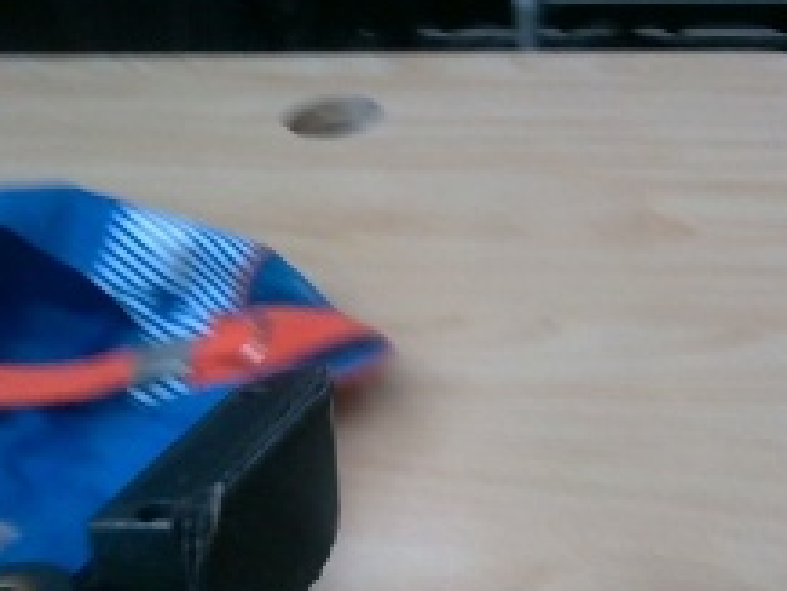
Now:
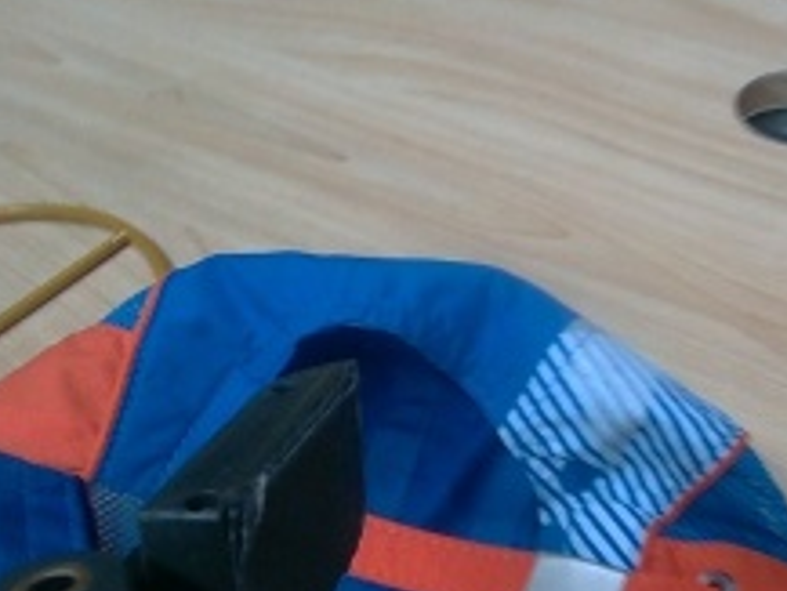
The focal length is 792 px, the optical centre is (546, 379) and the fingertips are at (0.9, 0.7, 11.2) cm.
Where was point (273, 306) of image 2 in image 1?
out of view
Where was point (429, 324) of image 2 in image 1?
[22, 221]
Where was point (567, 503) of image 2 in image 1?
[160, 322]
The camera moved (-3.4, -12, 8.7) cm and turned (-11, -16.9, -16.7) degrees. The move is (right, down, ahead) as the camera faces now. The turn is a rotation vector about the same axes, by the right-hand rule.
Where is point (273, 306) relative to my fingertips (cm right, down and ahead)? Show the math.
In image 1: out of view, so can't triangulate
Depth ≈ 17.6 cm
Right of the camera = (x − centre x) × depth / focal length = (273 − 546) × 17.6 / 792 = -6.1 cm
Down from the camera = (y − centre y) × depth / focal length = (306 − 379) × 17.6 / 792 = -1.6 cm
Offset = (right, down, depth) − fingertips = (-6.1, -1.6, 17.6) − (0.9, 0.7, 11.2) = (-7.0, -2.3, 6.4) cm
Between the fingers? no
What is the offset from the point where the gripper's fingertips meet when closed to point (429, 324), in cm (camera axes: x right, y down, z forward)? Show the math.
In image 1: (22, 221)
Lens distortion: small
Without the rotation = (22, 221) rotated by (11, 16.9, 16.7) degrees = (365, -19)
Parallax in y = -19 − 324 = -343 px
Pixels from centre = -19 − 379 = -398 px
Depth = (focal length × move down − pixels from centre × move ahead) / parallax = (792 × (-12) − (-398) × 8.7) / (-343) = (-9504 − (-3462.6)) / (-343) = -6041.4 / (-343) = 17.6 cm
Right of the camera = (x − centre x) × depth / focal length = (429 − 546) × 17.6 / 792 = -2.6 cm
Down from the camera = (y − centre y) × depth / focal length = (324 − 379) × 17.6 / 792 = -1.2 cm
Offset = (right, down, depth) − fingertips = (-2.6, -1.2, 17.6) − (0.9, 0.7, 11.2) = (-3.5, -1.9, 6.4) cm
Between the fingers? no
